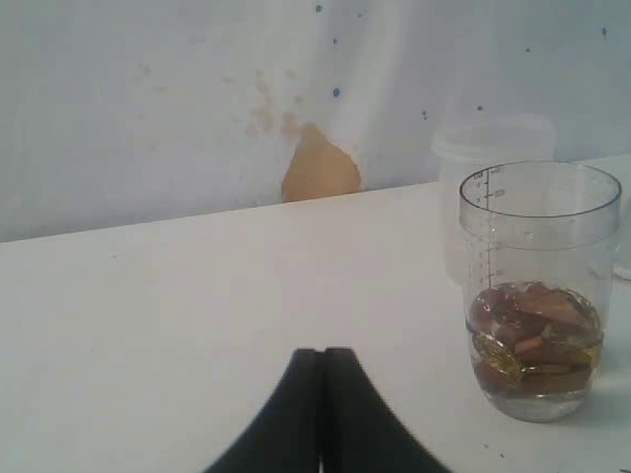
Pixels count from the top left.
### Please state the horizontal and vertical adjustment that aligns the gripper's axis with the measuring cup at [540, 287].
12.1 centimetres to the right, then 5.7 centimetres down

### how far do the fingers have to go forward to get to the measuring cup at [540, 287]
around 16.2 centimetres

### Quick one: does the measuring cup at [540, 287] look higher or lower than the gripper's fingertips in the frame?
higher

